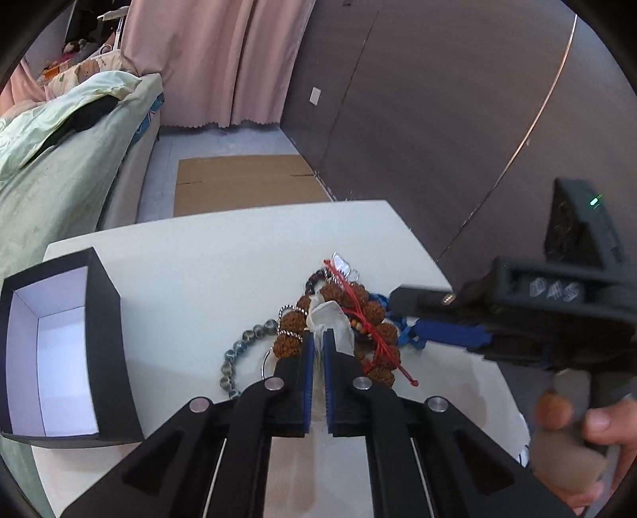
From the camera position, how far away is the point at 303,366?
0.089m

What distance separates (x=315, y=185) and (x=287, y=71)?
83.1 centimetres

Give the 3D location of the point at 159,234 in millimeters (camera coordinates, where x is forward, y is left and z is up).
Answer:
(196, 152, 37)

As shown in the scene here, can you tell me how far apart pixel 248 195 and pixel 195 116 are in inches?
31.34

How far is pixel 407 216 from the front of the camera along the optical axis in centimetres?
72.6

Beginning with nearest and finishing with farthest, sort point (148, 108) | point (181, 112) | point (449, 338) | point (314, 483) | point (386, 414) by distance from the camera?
point (386, 414)
point (314, 483)
point (449, 338)
point (148, 108)
point (181, 112)

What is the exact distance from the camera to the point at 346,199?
999mm

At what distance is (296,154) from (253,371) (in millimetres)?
1367

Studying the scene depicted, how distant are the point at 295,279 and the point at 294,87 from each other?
59.75 inches

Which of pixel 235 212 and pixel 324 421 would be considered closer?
pixel 324 421

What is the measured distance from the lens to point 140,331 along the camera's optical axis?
14.1 centimetres

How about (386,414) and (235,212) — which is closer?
(386,414)

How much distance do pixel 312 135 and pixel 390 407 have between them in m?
1.317

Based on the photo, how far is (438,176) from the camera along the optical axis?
1.917 feet

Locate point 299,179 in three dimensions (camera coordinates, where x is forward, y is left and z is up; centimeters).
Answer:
(112.9, 9.0, 45.7)

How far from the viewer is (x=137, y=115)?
0.524 m

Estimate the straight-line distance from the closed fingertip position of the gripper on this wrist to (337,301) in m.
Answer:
0.046

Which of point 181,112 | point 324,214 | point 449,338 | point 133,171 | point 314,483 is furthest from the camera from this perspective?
point 181,112

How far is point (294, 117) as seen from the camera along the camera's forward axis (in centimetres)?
127.9

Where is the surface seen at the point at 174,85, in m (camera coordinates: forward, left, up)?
(0.893, 0.816, 1.060)

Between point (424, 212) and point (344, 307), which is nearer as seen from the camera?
point (344, 307)

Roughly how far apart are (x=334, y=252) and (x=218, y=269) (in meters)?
0.111

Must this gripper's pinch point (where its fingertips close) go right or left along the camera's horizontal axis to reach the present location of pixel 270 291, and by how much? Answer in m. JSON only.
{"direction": "left", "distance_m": 0.038}

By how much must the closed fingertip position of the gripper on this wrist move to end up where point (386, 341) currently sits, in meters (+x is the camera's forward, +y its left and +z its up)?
(0.027, -0.047, -0.012)

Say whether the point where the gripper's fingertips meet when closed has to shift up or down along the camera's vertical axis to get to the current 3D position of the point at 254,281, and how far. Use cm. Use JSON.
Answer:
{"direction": "up", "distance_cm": 2.8}

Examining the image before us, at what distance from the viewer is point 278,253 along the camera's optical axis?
221 mm

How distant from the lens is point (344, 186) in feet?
3.268
